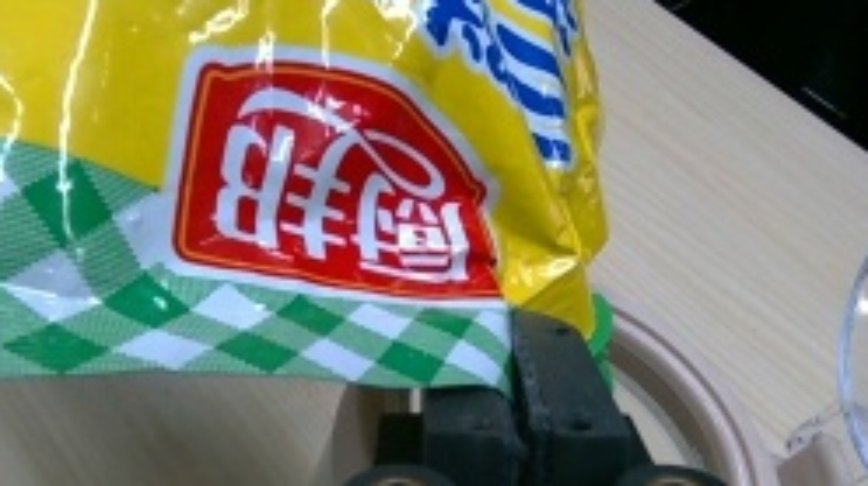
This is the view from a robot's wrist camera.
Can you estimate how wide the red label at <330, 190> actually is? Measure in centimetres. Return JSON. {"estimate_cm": 2.5}
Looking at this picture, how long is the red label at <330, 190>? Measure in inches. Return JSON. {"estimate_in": 1.5}
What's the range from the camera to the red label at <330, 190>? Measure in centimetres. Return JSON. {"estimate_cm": 8.9}
